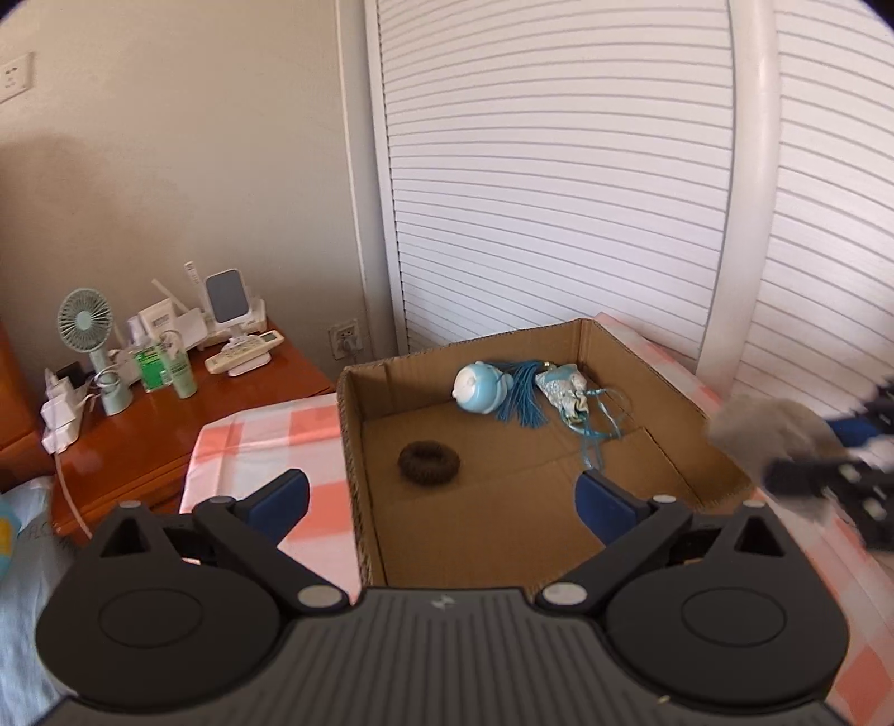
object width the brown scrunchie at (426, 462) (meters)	0.047
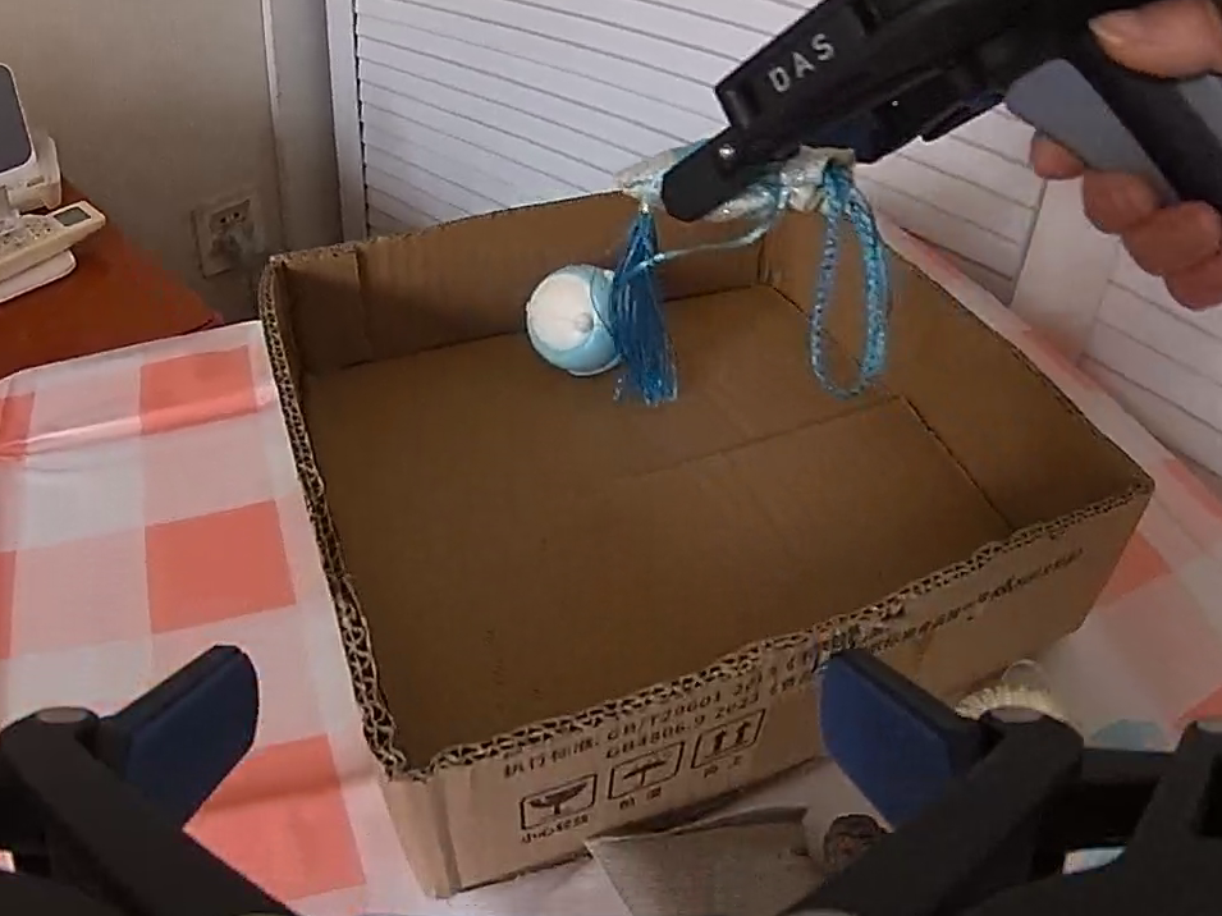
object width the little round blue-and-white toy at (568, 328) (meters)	0.034
